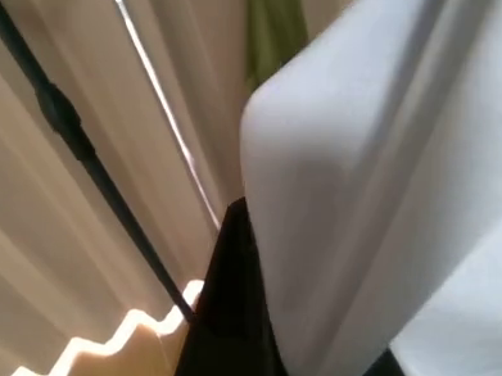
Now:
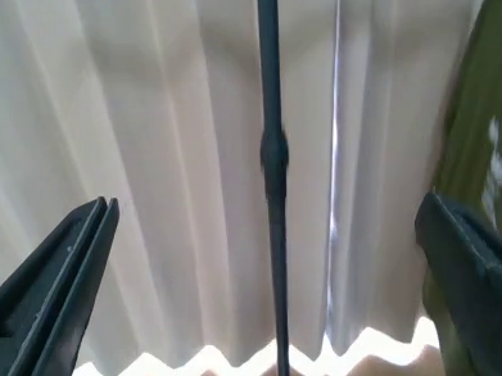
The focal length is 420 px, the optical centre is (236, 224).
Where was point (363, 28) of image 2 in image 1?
out of view
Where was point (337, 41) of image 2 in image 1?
out of view
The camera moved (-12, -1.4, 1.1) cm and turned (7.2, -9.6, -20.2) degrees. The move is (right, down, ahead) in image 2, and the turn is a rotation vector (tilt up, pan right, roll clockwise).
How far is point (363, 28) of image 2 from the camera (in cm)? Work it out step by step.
Same point in image 1: out of view, so can't triangulate
Depth by eye ~ 58.0 cm
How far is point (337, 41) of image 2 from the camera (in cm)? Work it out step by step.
Same point in image 1: out of view, so can't triangulate
Depth by eye ~ 58.3 cm
